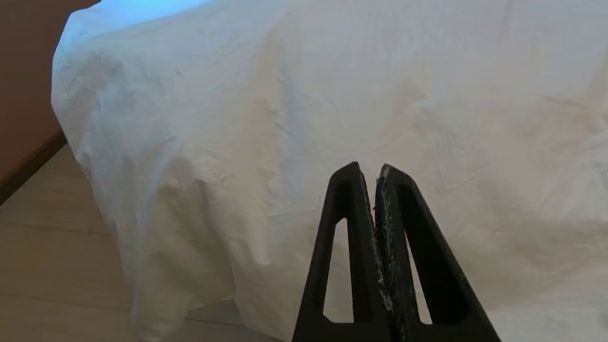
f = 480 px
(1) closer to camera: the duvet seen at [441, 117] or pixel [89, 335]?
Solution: duvet seen at [441, 117]
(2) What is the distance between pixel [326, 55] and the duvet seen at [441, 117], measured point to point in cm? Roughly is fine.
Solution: 12
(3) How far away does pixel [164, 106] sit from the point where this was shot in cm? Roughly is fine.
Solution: 45
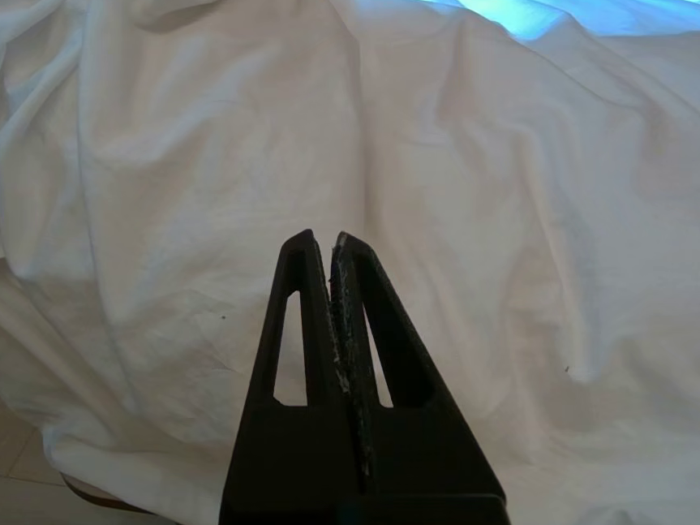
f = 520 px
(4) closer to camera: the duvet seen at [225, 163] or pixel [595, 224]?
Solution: duvet seen at [225, 163]
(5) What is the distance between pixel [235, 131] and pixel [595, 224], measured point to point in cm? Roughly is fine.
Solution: 21
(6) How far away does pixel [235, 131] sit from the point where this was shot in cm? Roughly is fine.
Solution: 26
